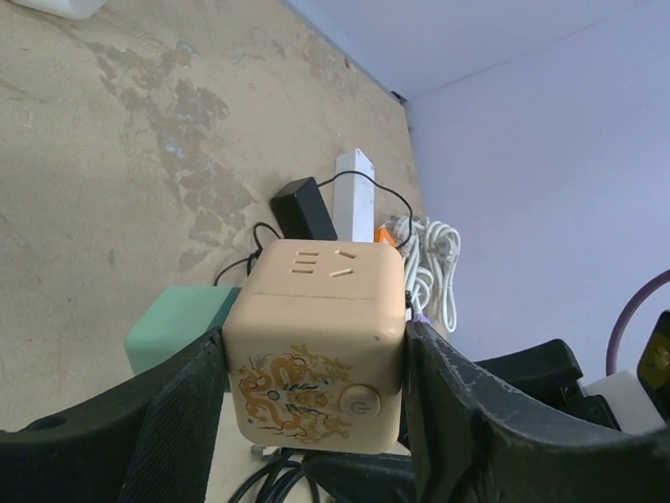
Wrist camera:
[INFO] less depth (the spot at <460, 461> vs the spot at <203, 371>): spot at <460, 461>
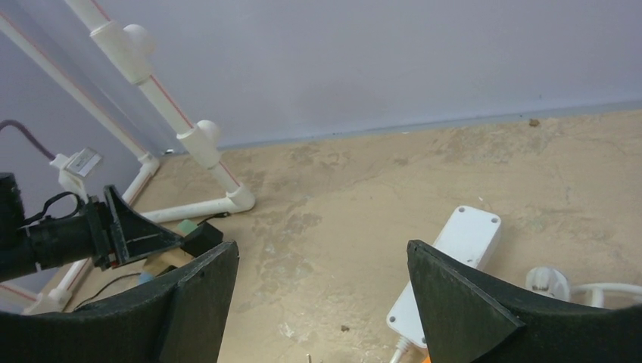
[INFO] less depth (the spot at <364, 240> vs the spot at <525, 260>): spot at <525, 260>
